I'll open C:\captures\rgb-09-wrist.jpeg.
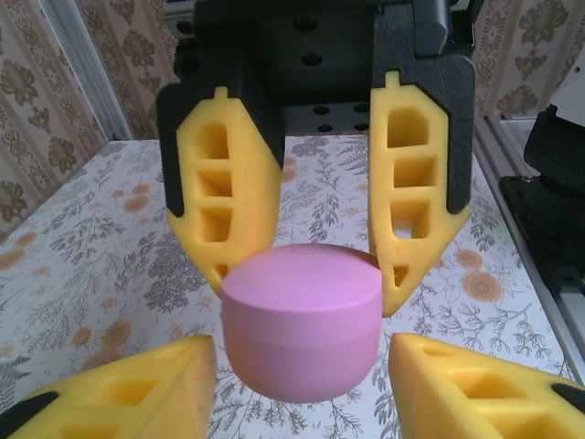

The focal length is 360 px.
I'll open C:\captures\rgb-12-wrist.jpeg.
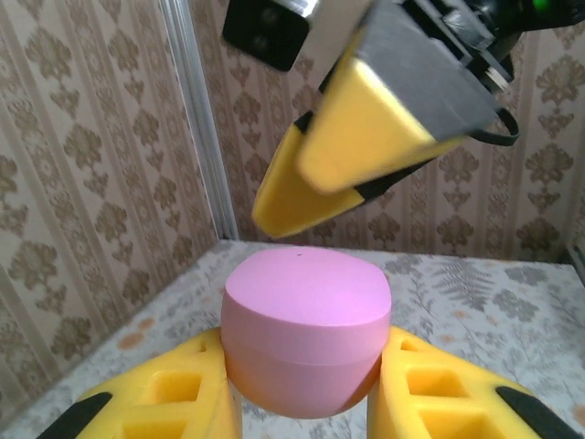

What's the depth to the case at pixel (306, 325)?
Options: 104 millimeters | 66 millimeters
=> 66 millimeters
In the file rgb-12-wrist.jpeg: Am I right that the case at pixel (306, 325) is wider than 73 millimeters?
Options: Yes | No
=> No
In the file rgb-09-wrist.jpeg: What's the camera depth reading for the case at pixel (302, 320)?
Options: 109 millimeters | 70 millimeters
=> 70 millimeters
